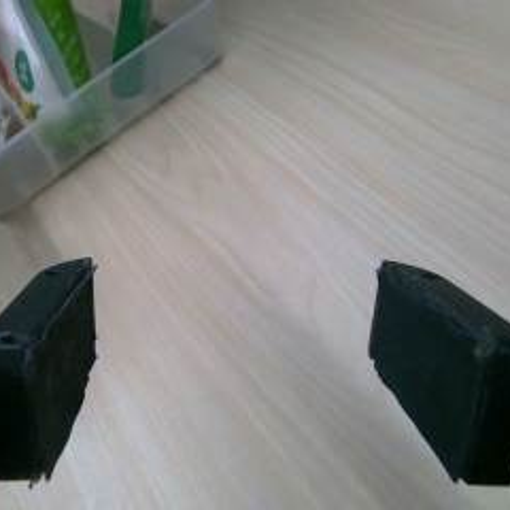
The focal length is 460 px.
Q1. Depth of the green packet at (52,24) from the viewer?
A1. 283 millimetres.

